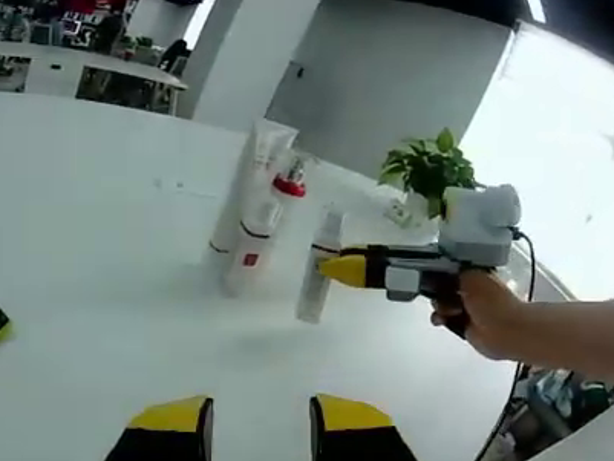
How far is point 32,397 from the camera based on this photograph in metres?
0.136

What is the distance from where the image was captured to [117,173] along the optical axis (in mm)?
466

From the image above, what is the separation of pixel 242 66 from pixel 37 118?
234.8cm

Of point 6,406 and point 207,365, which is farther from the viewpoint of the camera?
point 207,365

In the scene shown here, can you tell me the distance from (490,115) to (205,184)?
8.139 ft

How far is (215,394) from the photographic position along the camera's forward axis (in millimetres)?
228

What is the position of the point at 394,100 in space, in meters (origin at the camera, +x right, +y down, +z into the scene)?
(0.829, -1.187, 2.735)

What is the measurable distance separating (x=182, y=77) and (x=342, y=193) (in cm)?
252.5

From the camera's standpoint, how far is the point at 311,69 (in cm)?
338.3

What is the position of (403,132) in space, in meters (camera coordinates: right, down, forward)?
(0.864, -0.855, 2.671)

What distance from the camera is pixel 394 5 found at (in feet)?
8.968

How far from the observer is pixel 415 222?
3.489 feet

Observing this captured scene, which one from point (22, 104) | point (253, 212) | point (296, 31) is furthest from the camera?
point (296, 31)

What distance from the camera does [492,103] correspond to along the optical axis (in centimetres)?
217.9

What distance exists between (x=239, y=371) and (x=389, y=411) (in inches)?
6.75

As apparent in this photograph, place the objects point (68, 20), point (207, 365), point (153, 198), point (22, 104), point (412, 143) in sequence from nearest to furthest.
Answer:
1. point (207, 365)
2. point (153, 198)
3. point (22, 104)
4. point (412, 143)
5. point (68, 20)

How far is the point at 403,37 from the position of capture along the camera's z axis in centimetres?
267.4

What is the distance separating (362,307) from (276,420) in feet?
0.865

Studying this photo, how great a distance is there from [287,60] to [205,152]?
7.906ft

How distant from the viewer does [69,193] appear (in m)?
0.352

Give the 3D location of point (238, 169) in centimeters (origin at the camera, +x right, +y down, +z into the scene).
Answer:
(-6.9, -6.3, 32.2)

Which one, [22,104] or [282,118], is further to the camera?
[282,118]

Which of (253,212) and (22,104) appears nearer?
(253,212)
